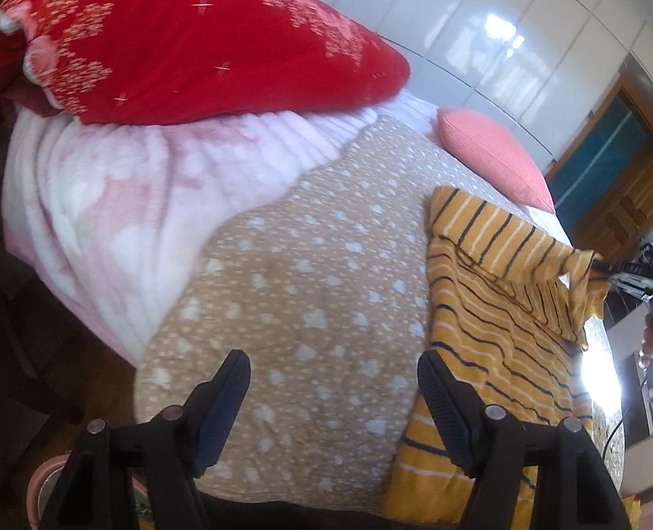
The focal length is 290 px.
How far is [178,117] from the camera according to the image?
0.318 meters

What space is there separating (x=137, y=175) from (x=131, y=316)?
5.42 inches

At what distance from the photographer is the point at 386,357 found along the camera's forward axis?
219 mm

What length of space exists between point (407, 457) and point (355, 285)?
15.2 centimetres

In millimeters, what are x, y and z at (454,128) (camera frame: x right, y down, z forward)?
(321, -351, 621)

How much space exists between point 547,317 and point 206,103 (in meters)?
0.590

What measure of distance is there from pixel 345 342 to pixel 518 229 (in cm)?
29.7

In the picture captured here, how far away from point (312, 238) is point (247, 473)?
0.688 feet

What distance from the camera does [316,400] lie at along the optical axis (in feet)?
0.670

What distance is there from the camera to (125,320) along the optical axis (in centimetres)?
24.2

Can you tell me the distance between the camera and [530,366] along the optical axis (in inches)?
10.67

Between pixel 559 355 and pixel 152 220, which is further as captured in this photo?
pixel 559 355

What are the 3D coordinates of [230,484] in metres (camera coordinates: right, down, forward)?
(-0.071, 0.156, 0.154)

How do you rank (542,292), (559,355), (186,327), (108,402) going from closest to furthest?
(186,327)
(559,355)
(542,292)
(108,402)

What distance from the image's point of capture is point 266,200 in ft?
0.954

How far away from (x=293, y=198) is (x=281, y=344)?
158mm

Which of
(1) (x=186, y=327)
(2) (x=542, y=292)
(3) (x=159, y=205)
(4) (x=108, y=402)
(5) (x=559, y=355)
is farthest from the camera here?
(4) (x=108, y=402)

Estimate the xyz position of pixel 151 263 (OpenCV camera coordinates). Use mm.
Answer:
(-142, -3, 203)

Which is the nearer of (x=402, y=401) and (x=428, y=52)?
(x=402, y=401)

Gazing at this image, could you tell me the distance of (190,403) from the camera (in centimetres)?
7.4

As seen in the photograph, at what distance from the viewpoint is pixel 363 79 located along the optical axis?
474mm

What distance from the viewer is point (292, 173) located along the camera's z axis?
1.116 feet

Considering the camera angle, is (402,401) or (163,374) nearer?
(163,374)
